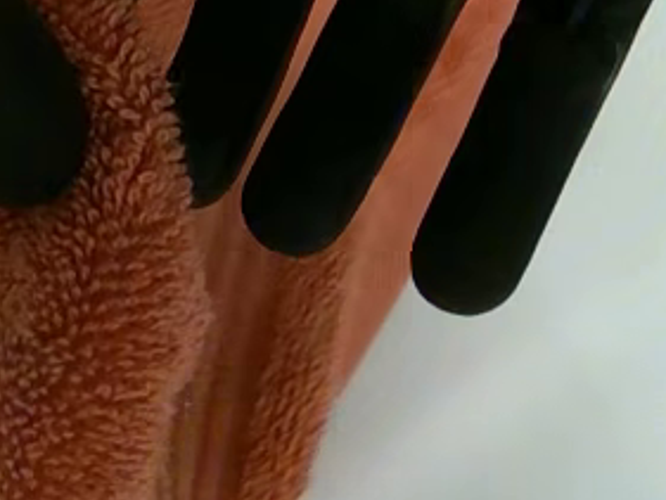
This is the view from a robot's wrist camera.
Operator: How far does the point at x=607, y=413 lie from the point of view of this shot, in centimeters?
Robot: 25.7cm
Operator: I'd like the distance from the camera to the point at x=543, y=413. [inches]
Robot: 9.7in
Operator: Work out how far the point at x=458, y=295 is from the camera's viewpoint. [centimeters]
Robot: 13.1cm
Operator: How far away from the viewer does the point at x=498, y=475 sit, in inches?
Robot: 9.2in
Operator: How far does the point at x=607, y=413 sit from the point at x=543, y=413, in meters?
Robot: 0.022m
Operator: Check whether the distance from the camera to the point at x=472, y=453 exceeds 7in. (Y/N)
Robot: Y
